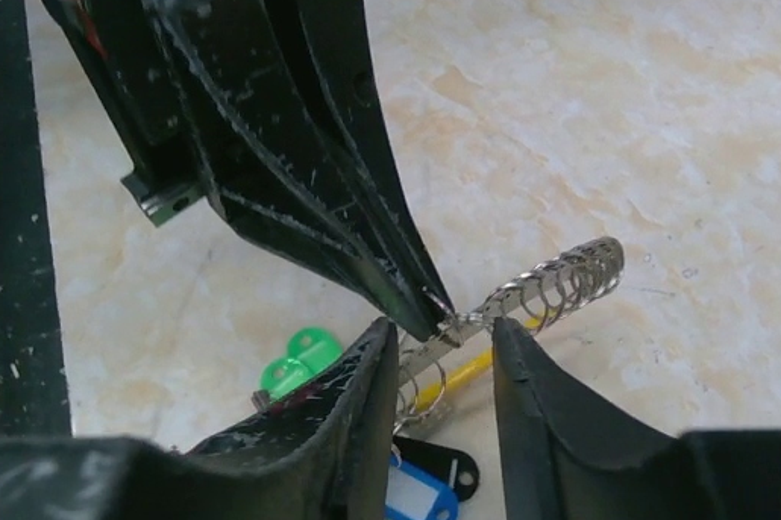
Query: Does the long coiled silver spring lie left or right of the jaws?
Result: Right
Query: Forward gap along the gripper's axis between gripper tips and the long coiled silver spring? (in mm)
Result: 48 mm
